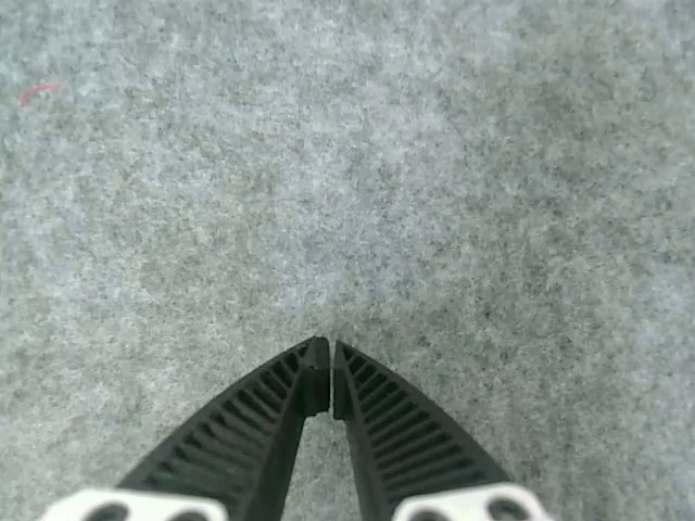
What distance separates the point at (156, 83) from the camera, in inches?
Roughly 6.1 inches from the viewpoint.
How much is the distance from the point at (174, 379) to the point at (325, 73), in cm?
~10.5 centimetres
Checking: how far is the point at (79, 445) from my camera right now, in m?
The camera is 0.142 metres from the point at (79, 445).
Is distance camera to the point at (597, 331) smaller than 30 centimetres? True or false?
true
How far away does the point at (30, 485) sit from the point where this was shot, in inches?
The point at (30, 485) sits about 5.5 inches away.
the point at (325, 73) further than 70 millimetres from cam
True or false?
true
